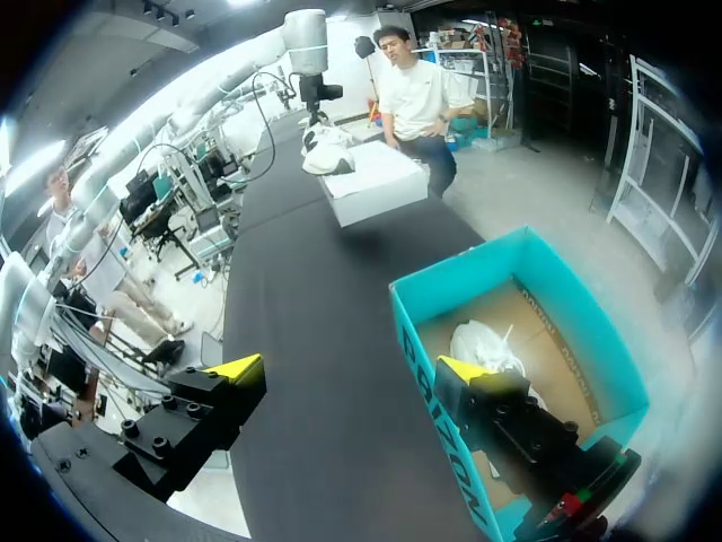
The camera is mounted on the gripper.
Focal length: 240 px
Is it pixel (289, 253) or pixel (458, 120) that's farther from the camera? pixel (458, 120)
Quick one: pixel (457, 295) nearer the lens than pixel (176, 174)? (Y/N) Y
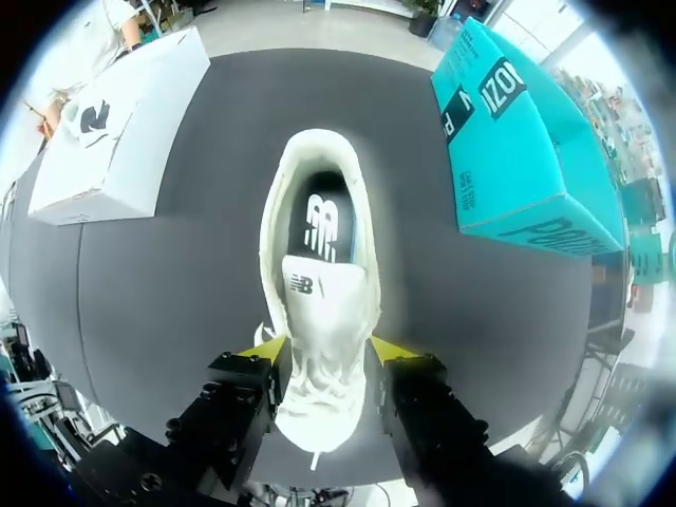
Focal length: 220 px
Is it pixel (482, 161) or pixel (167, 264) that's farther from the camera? pixel (167, 264)
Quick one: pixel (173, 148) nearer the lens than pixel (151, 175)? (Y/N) N
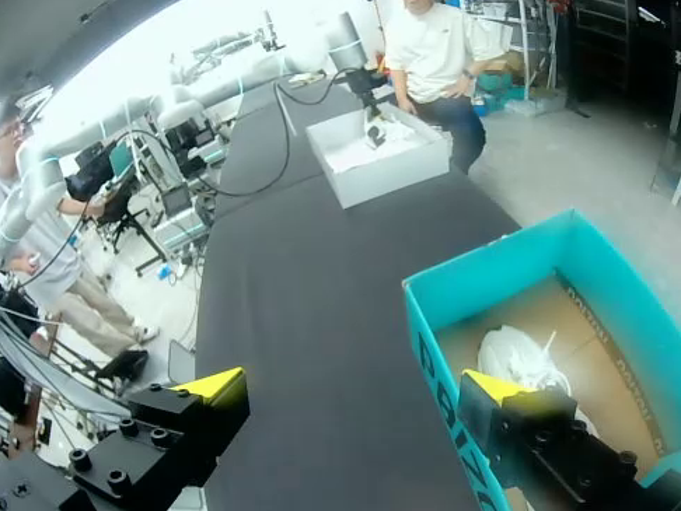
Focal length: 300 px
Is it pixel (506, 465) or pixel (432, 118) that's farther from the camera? pixel (432, 118)
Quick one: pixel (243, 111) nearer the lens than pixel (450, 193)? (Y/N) N
